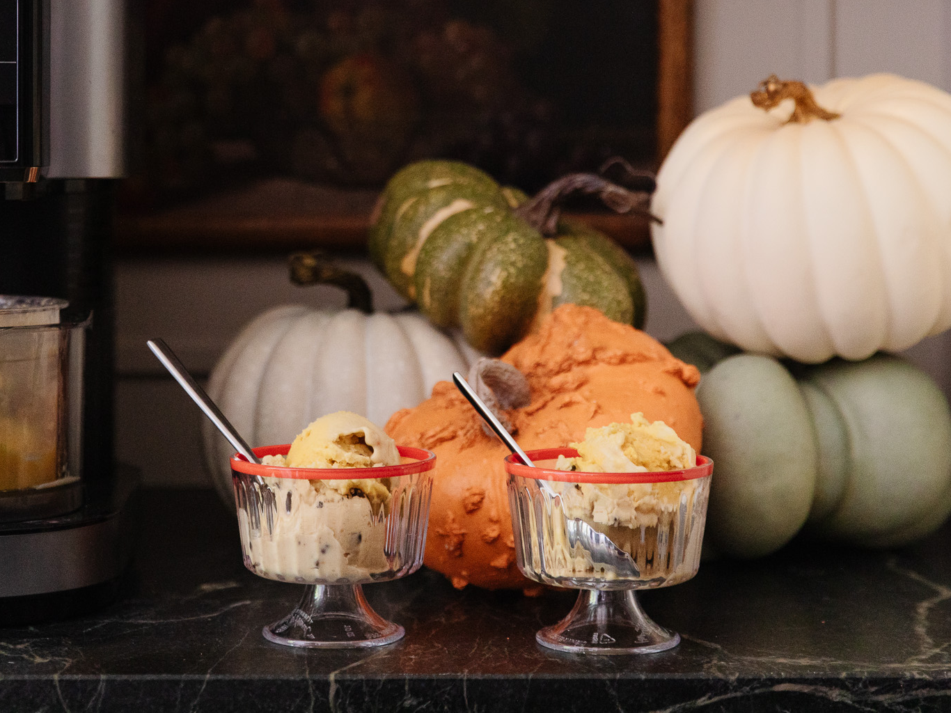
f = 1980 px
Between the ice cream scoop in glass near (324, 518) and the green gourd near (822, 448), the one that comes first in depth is the ice cream scoop in glass.
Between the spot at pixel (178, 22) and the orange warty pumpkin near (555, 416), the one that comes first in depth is the orange warty pumpkin near (555, 416).
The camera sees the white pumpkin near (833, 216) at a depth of 1.071 m.
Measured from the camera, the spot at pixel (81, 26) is 1.021 m away.
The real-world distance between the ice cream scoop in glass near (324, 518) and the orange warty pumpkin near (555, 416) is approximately 0.158 m.
